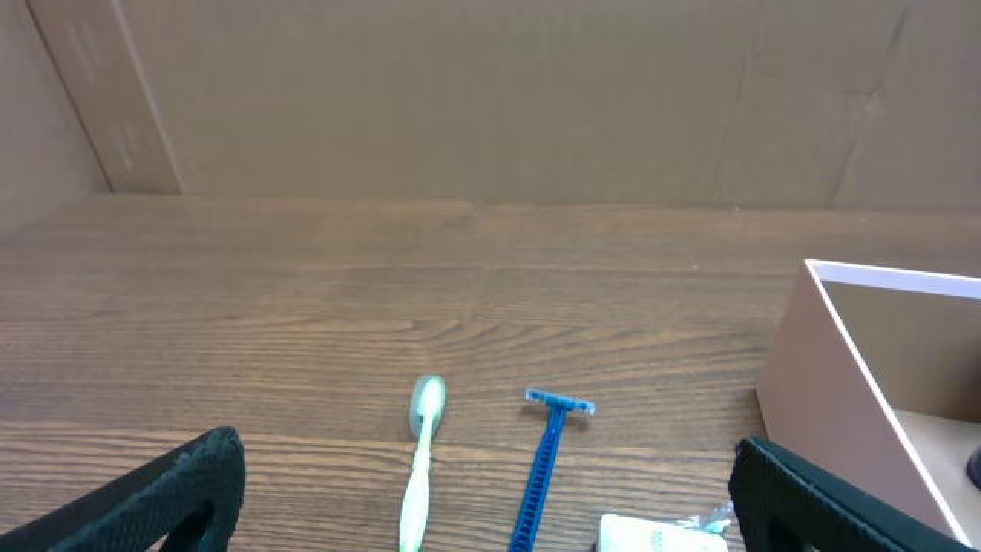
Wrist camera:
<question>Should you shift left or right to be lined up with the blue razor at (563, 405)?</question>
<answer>Confirmed: right.</answer>
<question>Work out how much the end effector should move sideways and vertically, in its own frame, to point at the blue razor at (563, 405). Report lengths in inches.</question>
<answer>To center the blue razor at (563, 405) on the tool axis, the gripper moves 1.7 inches right and 5.3 inches down.</answer>
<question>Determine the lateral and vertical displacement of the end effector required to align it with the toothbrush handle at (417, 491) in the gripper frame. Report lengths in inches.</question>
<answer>The gripper should go 1.5 inches left and 5.5 inches down.</answer>
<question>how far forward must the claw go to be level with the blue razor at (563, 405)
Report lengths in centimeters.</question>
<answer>17.2 centimeters.</answer>
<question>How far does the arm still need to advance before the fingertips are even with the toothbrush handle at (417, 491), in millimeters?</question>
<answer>Looks like 112 millimeters.</answer>
